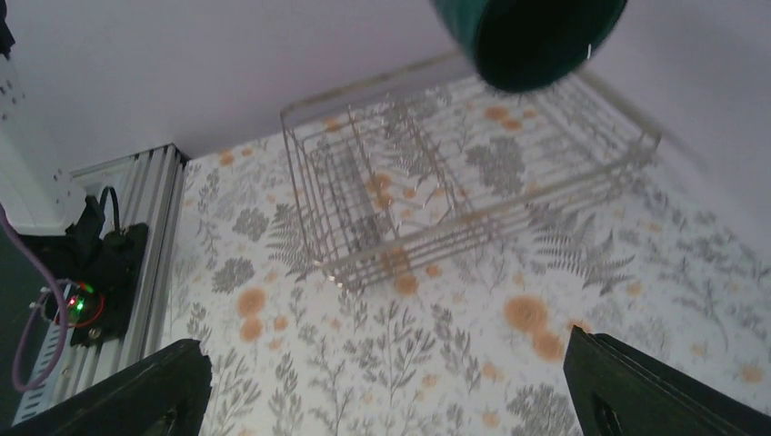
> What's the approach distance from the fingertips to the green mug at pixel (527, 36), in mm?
around 192 millimeters
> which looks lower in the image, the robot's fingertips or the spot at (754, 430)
the spot at (754, 430)
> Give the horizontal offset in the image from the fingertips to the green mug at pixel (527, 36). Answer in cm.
7.9 centimeters to the right
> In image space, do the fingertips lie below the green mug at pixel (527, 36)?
yes
